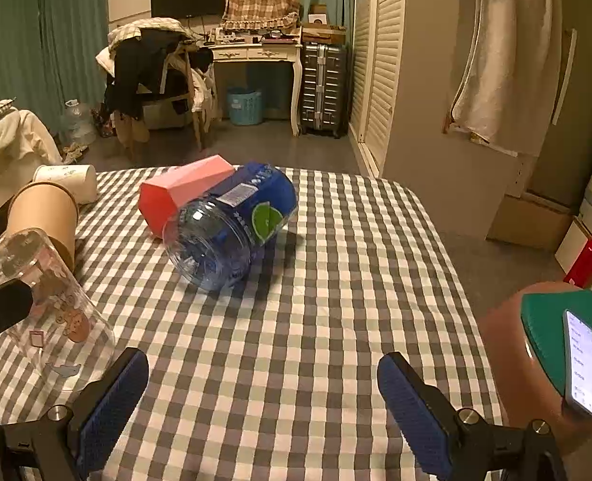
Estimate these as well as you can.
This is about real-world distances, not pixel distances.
- line length point (499, 346) to point (317, 263): 286 mm.
- point (456, 309) observed depth: 223 mm.
- distance camera to point (315, 237): 289 mm.
- camera proximity point (145, 264) vs point (196, 157): Point (145, 264).
- farther object (point (317, 263) | point (499, 346)): Point (499, 346).
- point (483, 117) camera range: 876 mm.
- range point (456, 309) to point (483, 117): 1011 mm.
